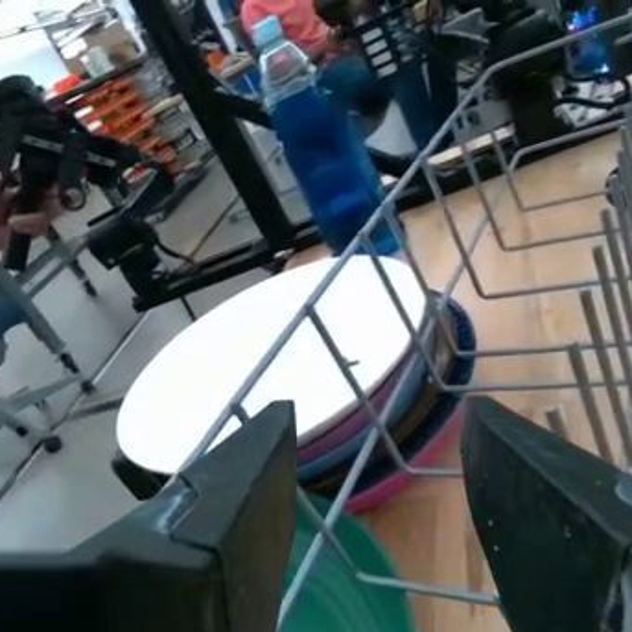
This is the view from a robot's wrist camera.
Question: Is the dark green plate at x=349, y=625 positioned less than 18 inches from the arm's fingertips? Reply YES or NO.
Answer: YES

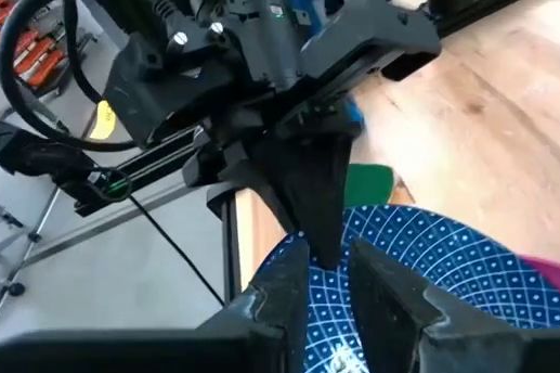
Question: Is the blue plate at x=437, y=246 positioned less than 10 inches from the arm's fingertips? Reply YES or NO.
Answer: YES

